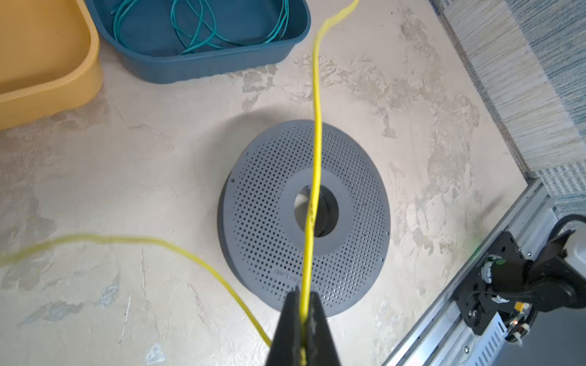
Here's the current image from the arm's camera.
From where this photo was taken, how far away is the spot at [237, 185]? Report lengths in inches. 10.0in
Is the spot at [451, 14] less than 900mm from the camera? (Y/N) Y
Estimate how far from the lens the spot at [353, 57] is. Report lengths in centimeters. 43.6cm
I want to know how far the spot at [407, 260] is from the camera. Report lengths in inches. 15.5in
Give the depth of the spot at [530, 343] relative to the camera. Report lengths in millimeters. 451mm
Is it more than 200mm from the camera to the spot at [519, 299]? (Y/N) Y
